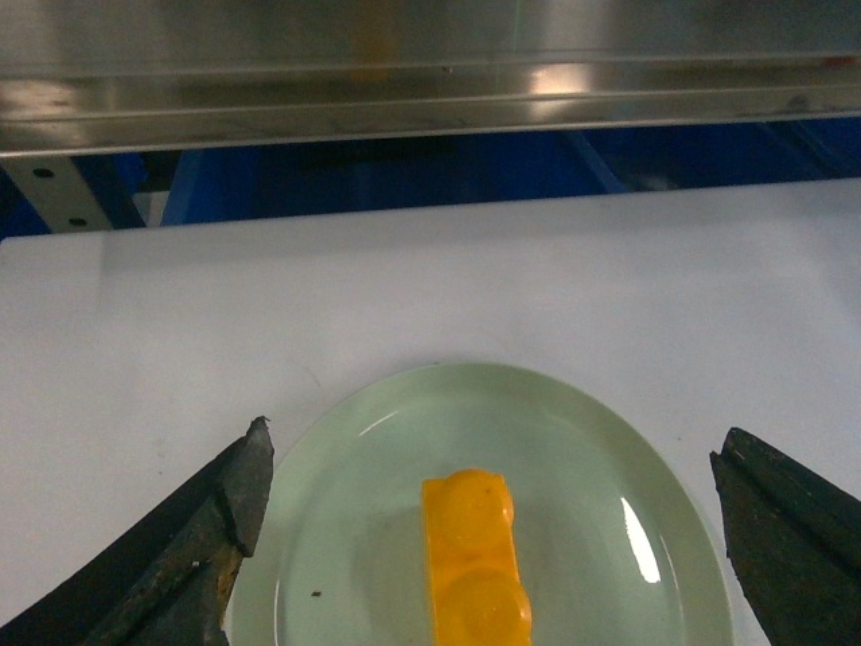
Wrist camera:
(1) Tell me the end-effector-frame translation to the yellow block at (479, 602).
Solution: 0.1 cm right; 8.0 cm down; 2.4 cm forward
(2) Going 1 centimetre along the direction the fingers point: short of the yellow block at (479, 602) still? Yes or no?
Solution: yes
